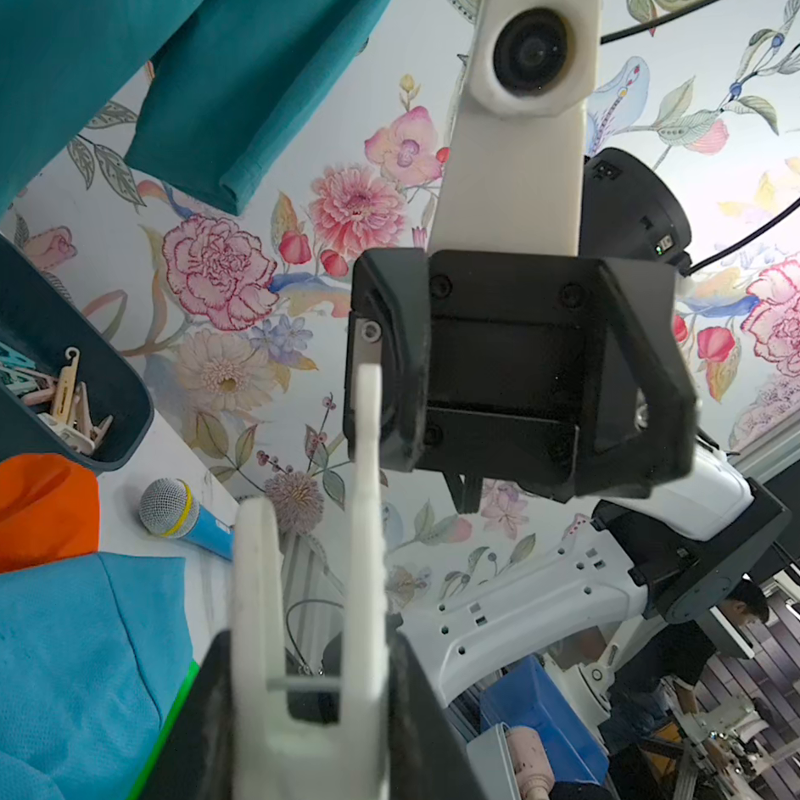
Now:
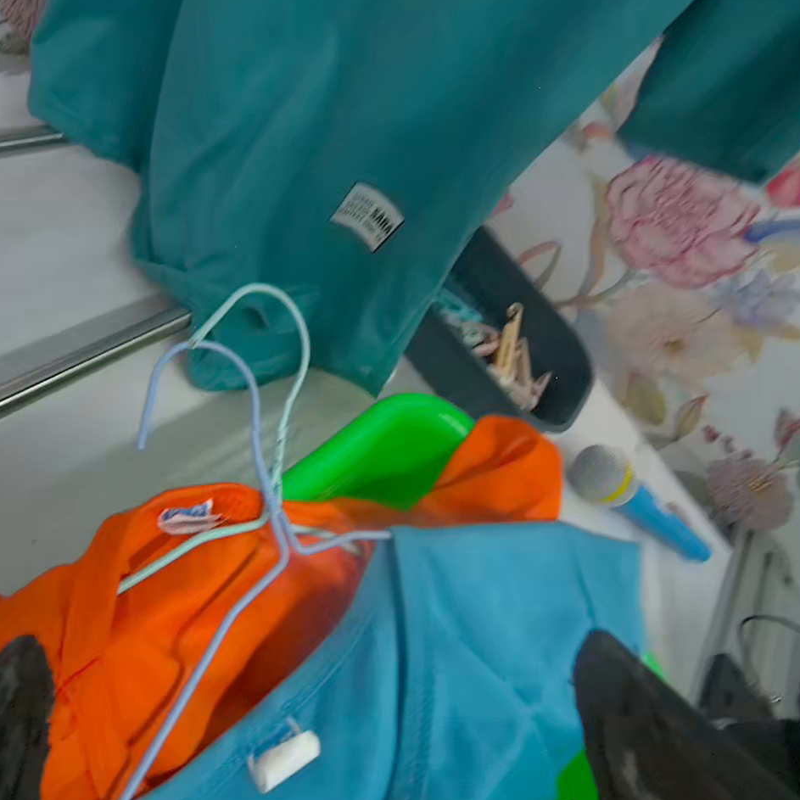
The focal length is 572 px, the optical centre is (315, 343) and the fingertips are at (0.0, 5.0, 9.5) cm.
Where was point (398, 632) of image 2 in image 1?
out of view
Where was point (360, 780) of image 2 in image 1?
out of view
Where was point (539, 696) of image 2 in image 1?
[65, 754]
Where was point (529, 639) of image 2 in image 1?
[56, 692]
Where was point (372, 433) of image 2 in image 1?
out of view
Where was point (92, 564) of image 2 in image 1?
out of view
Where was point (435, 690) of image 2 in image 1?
out of view
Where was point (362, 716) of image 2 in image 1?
out of view
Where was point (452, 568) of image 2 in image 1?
out of view
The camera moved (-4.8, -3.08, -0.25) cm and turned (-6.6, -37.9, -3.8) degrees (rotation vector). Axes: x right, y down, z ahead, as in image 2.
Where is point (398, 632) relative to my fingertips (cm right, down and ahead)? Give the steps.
In image 1: out of view, so can't triangulate
Estimated depth: about 26.7 cm
Right of the camera: about 3.9 cm
Down from the camera: about 12.6 cm
From the fingertips = (right, down, depth) - fingertips = (3.9, 12.6, 26.7) - (0.0, 5.0, 9.5) = (3.9, 7.6, 17.2) cm
Between the fingers? no
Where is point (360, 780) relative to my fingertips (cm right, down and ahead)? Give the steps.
In image 1: out of view, so can't triangulate
Estimated depth: about 22.5 cm
Right of the camera: about 1.8 cm
Down from the camera: about 16.1 cm
From the fingertips = (right, down, depth) - fingertips = (1.8, 16.1, 22.5) - (0.0, 5.0, 9.5) = (1.8, 11.1, 13.0) cm
Between the fingers? no
